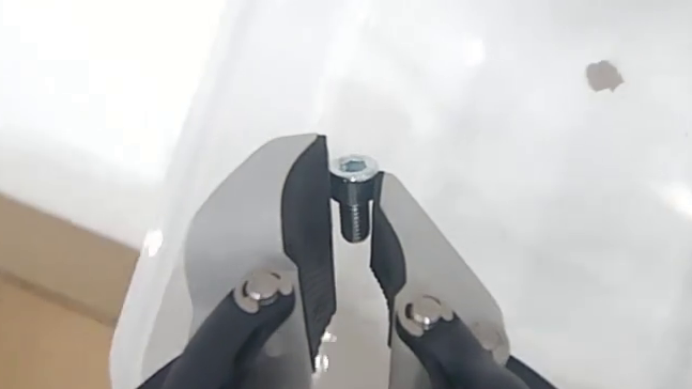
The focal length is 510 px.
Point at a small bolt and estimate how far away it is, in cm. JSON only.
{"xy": [353, 204], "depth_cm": 12.8}
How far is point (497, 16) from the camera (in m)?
0.190
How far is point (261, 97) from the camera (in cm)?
19.9
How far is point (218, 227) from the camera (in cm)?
10.6
